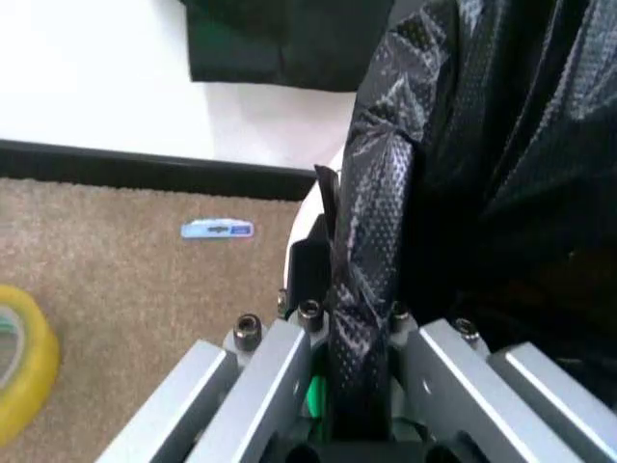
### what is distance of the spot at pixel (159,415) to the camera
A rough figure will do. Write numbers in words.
sixty-seven millimetres

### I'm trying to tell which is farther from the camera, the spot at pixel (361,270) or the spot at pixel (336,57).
the spot at pixel (336,57)

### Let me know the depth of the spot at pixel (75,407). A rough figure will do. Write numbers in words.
three hundred thirty-two millimetres

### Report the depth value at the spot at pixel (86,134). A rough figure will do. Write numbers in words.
four hundred sixteen millimetres

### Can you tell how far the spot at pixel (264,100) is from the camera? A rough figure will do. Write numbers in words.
four hundred twenty-five millimetres

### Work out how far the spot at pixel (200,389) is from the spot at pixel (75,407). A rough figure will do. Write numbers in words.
three hundred sixty millimetres

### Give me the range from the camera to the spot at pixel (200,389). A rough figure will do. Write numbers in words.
seventy-four millimetres

